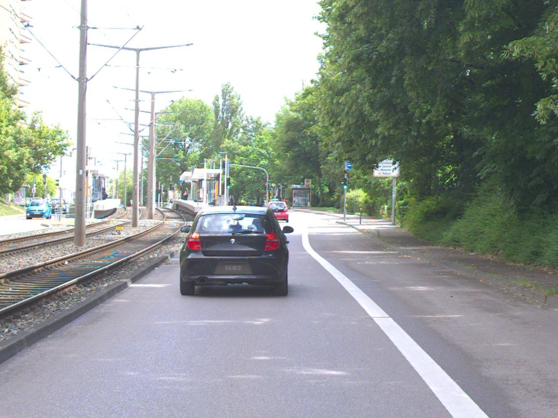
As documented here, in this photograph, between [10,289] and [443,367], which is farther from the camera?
[10,289]

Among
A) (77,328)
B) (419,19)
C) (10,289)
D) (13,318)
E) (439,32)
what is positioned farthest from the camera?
(419,19)

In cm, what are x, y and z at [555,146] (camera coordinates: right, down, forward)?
(563, -127, 2978)

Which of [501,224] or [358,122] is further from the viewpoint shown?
[358,122]

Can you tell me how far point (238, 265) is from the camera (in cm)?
2212

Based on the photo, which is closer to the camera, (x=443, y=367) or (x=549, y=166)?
(x=443, y=367)

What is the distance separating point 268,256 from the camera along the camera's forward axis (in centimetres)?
2193

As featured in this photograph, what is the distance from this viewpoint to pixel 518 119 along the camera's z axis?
3498cm

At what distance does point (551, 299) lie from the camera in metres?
22.2

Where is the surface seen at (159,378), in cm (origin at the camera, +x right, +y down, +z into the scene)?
(-102, 143, 1241)

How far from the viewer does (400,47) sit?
106ft

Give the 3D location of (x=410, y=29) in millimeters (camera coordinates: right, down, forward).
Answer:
(2983, -4060, 33193)

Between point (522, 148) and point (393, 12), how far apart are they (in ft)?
23.4

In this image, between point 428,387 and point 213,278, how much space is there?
34.3 feet

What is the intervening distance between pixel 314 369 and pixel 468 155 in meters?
43.3

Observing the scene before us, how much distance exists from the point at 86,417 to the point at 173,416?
60 centimetres

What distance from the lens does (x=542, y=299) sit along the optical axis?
74.4 feet

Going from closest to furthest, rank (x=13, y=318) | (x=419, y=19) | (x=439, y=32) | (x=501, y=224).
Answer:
(x=13, y=318)
(x=439, y=32)
(x=419, y=19)
(x=501, y=224)

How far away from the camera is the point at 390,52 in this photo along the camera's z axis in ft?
108

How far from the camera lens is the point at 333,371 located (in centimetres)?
1295

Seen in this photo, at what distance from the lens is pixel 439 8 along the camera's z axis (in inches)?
1191

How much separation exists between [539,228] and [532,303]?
12.3m

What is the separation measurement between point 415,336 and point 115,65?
108 feet
